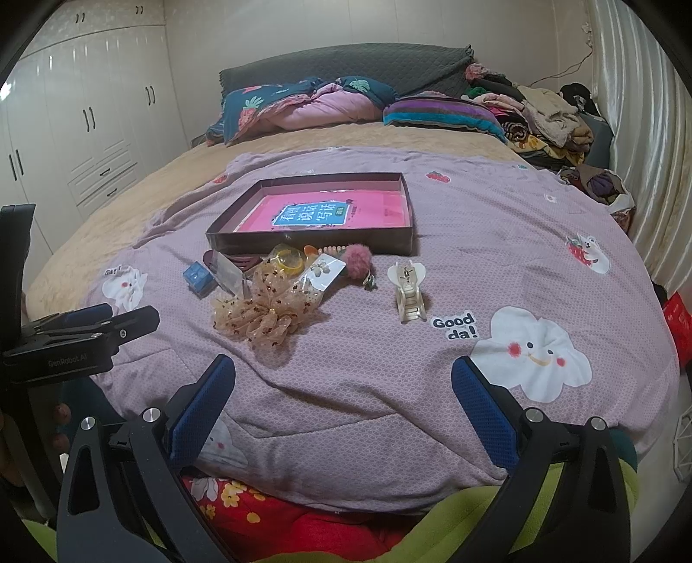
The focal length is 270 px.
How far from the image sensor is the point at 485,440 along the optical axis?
75mm

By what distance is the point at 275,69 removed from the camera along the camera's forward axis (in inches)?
64.83

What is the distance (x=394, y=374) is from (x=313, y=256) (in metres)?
0.18

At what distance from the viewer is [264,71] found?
5.447 feet

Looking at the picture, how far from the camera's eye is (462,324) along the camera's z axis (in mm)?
248

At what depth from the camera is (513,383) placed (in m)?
0.19

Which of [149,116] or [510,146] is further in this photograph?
[149,116]

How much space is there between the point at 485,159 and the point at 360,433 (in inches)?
31.93

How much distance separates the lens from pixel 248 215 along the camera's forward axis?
18.82 inches

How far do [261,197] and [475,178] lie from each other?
48.5 cm

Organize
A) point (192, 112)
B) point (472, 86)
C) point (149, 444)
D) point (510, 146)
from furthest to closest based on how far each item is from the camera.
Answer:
point (192, 112) > point (472, 86) > point (510, 146) > point (149, 444)

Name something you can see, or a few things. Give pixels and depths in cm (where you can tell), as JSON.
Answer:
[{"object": "earring card", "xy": [323, 271], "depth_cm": 30.3}, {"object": "folded duvet", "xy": [303, 108], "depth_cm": 118.8}, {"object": "blue case", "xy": [198, 277], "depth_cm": 31.5}, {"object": "pink pompom", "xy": [358, 260], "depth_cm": 29.7}, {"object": "beige spotted bow", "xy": [264, 312], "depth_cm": 26.4}, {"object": "curtain", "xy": [640, 130]}]

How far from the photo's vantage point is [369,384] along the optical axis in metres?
0.21

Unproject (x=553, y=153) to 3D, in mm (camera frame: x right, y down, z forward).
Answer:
(1361, -845, 1156)

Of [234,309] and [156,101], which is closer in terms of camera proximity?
[234,309]

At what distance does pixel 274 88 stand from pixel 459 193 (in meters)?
1.35

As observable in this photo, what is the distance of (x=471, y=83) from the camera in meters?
1.40

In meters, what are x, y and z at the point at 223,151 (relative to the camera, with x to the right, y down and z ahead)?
(-0.622, -0.687, 1.147)
